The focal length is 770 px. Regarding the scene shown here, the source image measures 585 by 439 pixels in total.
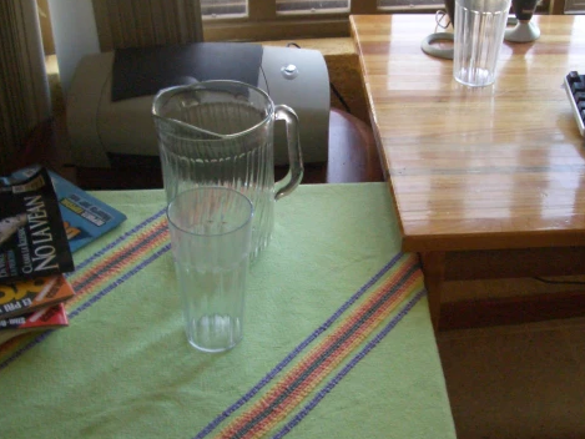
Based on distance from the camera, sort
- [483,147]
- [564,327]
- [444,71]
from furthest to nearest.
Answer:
[564,327] > [444,71] > [483,147]

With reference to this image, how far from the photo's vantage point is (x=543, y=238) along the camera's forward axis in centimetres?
83

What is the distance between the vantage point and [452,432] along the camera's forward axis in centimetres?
65

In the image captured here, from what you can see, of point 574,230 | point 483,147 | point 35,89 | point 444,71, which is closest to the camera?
point 574,230

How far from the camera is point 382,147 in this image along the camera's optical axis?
3.31 feet

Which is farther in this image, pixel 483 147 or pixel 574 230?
pixel 483 147

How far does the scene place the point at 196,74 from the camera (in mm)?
1281

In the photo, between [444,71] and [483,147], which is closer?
[483,147]

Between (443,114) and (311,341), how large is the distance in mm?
476

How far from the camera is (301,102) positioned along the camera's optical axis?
122 centimetres

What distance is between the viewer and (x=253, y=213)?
2.76ft

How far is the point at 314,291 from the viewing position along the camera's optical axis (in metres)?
0.81

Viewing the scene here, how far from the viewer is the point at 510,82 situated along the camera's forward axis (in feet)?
3.86

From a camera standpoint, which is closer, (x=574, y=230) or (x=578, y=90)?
(x=574, y=230)

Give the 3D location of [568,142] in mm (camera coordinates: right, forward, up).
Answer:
(366, 1007, 102)

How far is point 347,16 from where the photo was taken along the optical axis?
71.6 inches

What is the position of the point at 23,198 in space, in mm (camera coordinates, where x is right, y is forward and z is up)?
(-310, 898, 24)

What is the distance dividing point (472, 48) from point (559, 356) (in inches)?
31.3

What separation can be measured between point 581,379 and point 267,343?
3.50ft

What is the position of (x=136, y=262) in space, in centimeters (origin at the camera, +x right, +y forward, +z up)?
(-17, 86, -5)

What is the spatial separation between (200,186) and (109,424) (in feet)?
0.86

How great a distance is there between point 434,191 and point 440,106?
0.82 feet

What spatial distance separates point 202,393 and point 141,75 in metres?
0.72
